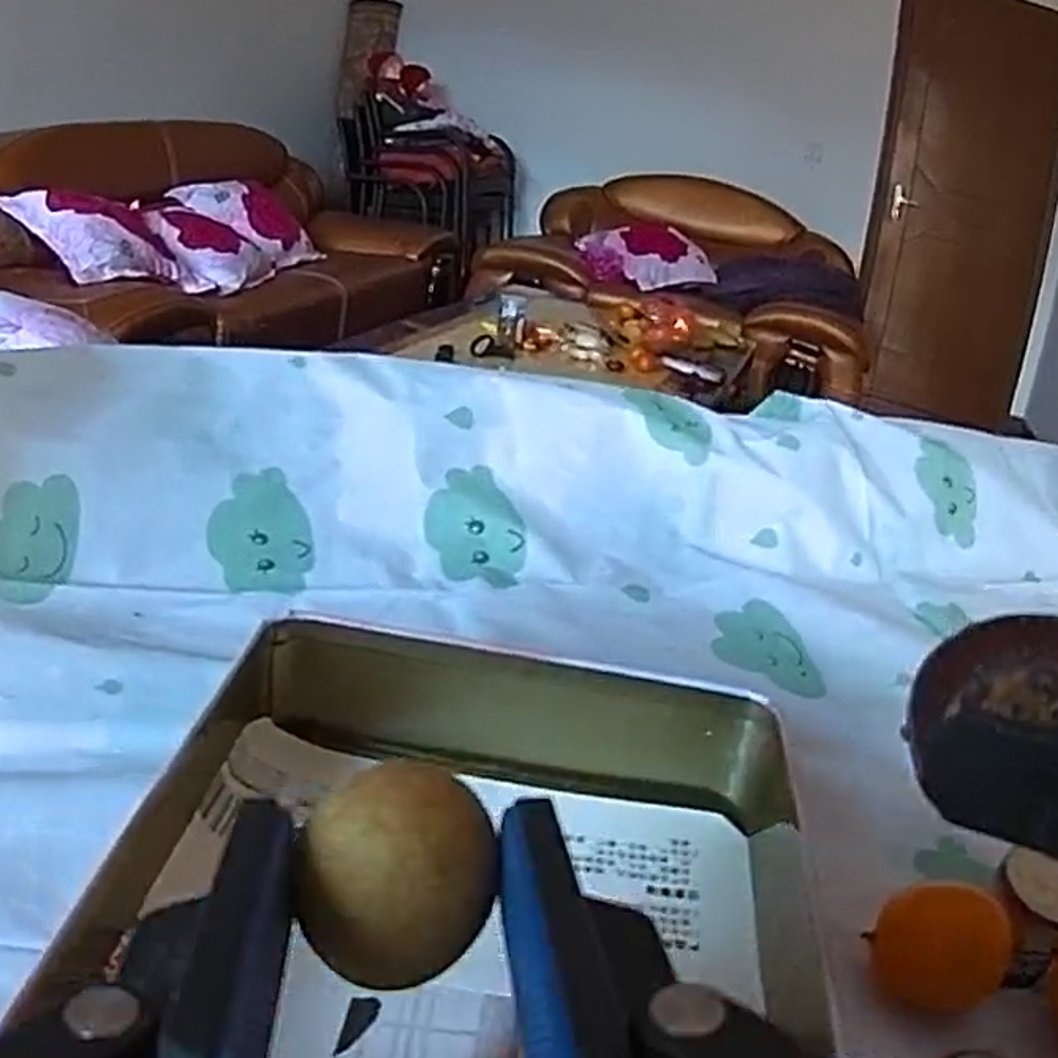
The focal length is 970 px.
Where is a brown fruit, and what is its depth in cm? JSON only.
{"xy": [391, 891], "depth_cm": 10.7}
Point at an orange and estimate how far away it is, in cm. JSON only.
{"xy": [944, 935], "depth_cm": 20.2}
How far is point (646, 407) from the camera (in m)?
0.45
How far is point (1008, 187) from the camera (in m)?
3.44
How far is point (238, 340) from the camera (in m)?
2.41
